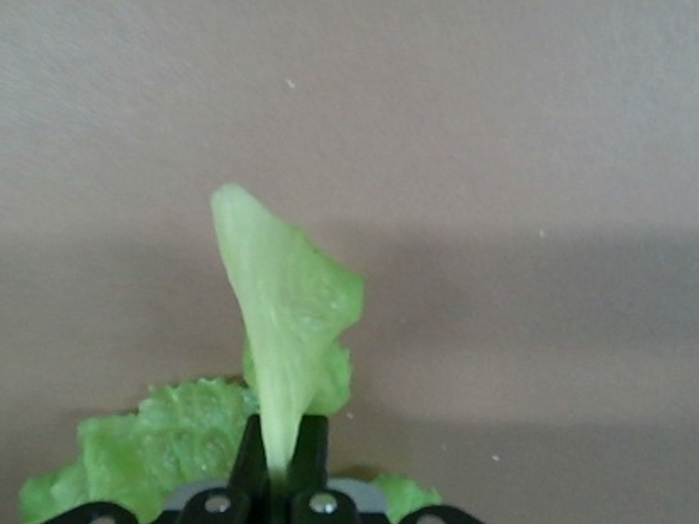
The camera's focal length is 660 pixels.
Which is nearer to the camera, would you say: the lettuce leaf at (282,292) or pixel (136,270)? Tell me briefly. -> Going with the lettuce leaf at (282,292).
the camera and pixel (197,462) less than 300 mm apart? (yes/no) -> yes
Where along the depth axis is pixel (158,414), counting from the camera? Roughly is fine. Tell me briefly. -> Roughly 178 mm from the viewpoint.
